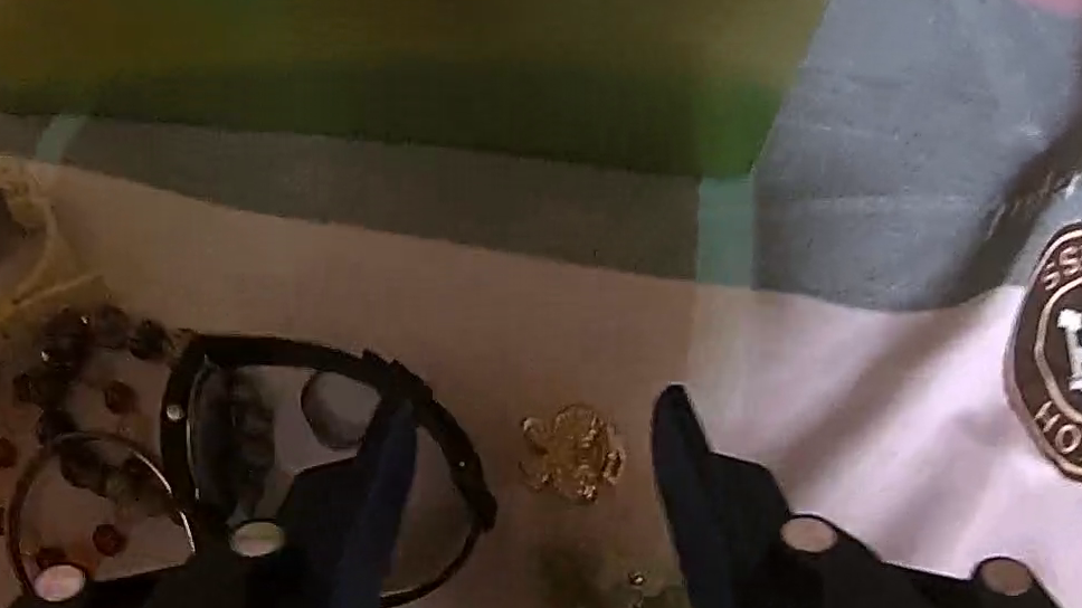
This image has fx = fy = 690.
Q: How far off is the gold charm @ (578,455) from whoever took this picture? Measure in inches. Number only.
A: 5.4
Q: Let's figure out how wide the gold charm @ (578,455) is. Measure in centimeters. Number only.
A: 2.0
